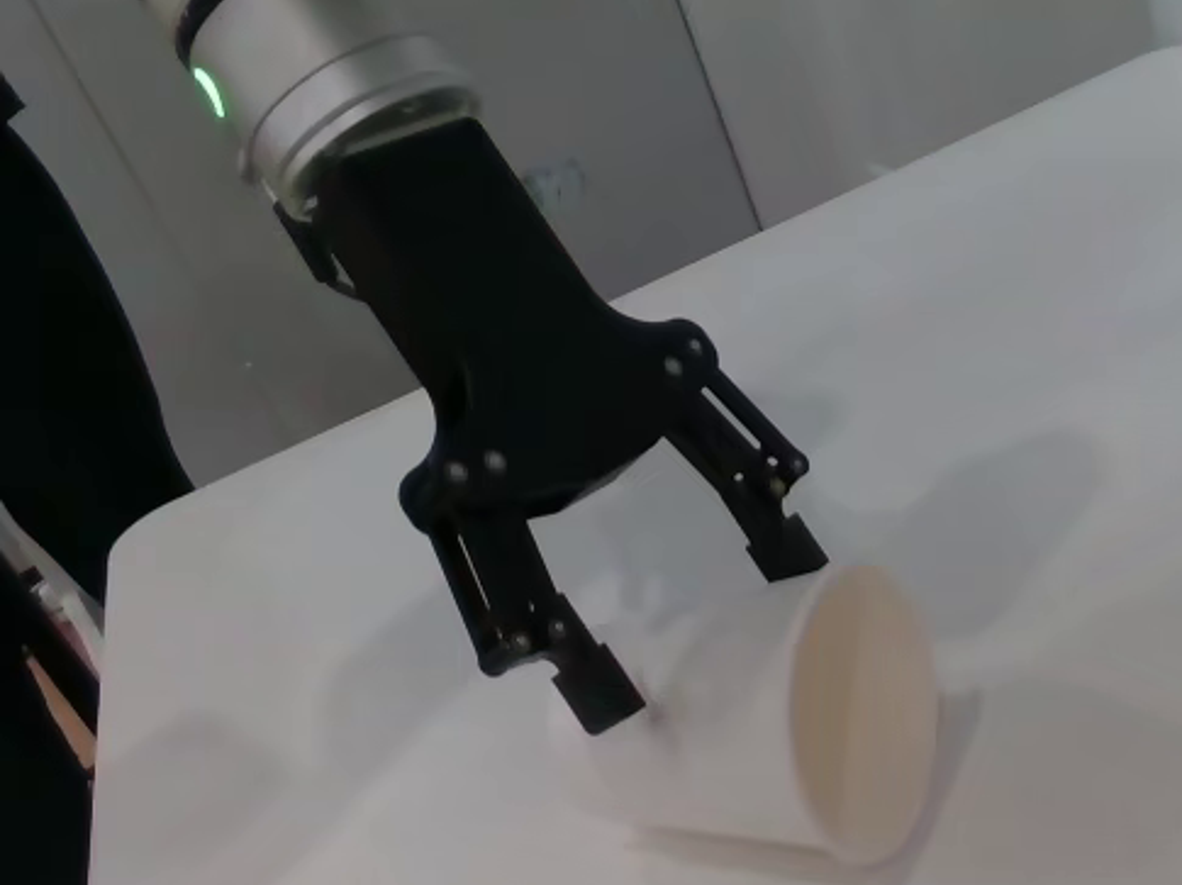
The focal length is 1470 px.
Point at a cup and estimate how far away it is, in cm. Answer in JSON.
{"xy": [788, 727], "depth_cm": 33.8}
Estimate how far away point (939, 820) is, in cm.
37.7
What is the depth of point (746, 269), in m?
0.712
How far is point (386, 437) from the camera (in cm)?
66.9
